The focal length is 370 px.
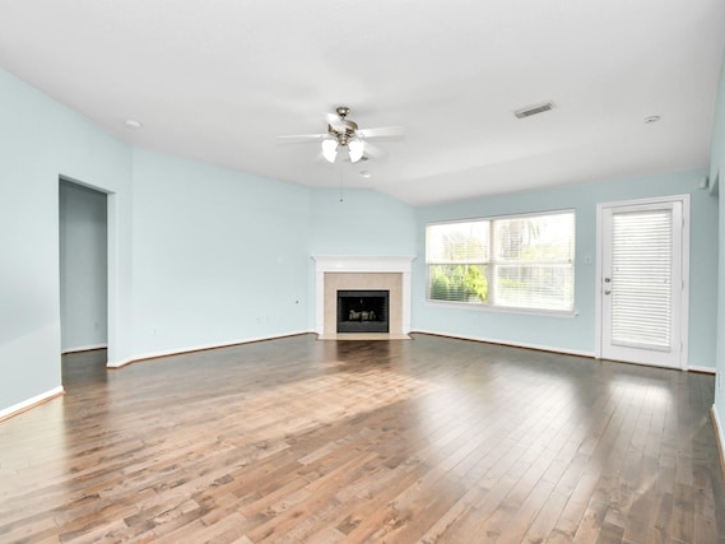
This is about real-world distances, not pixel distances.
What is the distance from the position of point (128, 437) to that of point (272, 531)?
1.52 m

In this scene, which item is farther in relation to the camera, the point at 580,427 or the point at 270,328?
the point at 270,328

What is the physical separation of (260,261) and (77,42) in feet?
12.4

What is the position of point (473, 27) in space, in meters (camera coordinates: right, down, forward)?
(0.67, -1.48, 2.24)

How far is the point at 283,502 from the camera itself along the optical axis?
185 centimetres

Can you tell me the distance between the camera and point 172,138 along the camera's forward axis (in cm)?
424

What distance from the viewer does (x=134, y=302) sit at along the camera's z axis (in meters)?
4.60

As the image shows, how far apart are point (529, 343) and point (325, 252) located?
3683 millimetres

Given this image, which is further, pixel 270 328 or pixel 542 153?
pixel 270 328

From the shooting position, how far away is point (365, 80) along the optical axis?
2.86 meters

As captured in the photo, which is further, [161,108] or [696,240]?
[696,240]

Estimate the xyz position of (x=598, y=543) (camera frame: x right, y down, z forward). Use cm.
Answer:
(101, 117, 159)

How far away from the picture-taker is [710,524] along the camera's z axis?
1736mm

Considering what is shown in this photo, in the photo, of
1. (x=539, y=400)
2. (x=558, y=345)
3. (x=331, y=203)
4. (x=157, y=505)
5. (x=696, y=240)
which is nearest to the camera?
(x=157, y=505)

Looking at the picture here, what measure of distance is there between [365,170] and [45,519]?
4854 millimetres

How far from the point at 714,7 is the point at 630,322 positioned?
3786 mm

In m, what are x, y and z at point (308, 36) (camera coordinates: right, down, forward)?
(-0.34, -1.50, 2.34)

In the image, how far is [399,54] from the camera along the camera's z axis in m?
2.51

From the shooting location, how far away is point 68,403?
3.18m

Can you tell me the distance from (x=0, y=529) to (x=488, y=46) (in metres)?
3.68

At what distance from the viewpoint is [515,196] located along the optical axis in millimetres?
5757

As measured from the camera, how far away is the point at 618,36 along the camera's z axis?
228 cm

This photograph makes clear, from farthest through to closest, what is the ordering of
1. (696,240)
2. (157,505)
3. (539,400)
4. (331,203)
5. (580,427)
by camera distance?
1. (331,203)
2. (696,240)
3. (539,400)
4. (580,427)
5. (157,505)
